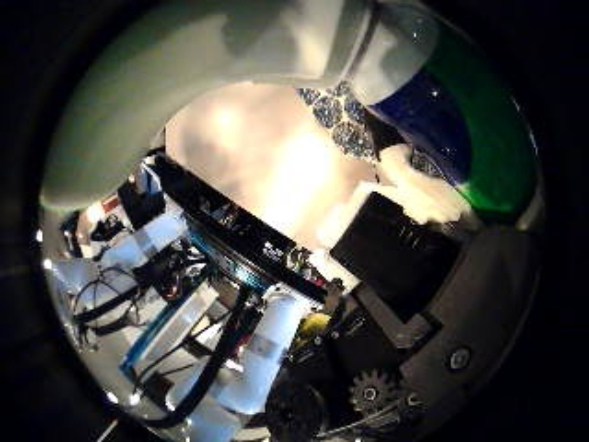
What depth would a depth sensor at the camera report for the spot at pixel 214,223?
Roughly 14.3 inches.
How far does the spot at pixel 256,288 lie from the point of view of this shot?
Roughly 15.9 inches.
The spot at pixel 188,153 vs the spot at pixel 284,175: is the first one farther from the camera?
Yes.
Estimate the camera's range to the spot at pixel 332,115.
Roughly 5.4 inches.
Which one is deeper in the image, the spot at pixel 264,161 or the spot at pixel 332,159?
The spot at pixel 264,161.
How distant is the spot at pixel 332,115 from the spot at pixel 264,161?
Roughly 5.6 inches.
